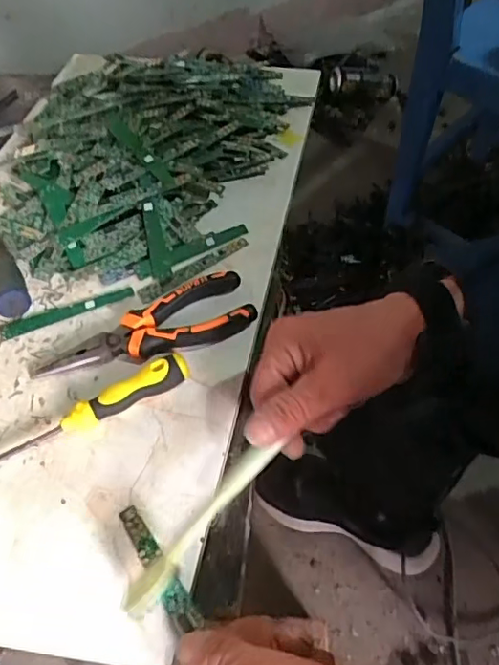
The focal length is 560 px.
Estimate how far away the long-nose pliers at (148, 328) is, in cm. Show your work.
Edge pixels: (34, 377), (239, 275)
Real size across the view ≈ 17.1 cm
Apparent size = √((239 − 34)² + (377 − 275)²) = 229 px
Distance = focal length × real size ÷ apparent size = 560 × 17.1 ÷ 229 = 41.8 cm
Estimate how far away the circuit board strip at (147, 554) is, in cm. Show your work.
Edge pixels: (126, 507), (192, 631)
Real size across the view ≈ 8.0 cm
Apparent size = √((192 − 126)² + (631 − 507)²) = 140 px
Distance = focal length × real size ÷ apparent size = 560 × 8.0 ÷ 140 = 32.0 cm
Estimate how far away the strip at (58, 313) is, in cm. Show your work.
Edge pixels: (0, 333), (133, 289)
Real size across the view ≈ 10.7 cm
Apparent size = √((133 − 0)² + (333 − 289)²) = 140 px
Distance = focal length × real size ÷ apparent size = 560 × 10.7 ÷ 140 = 42.8 cm
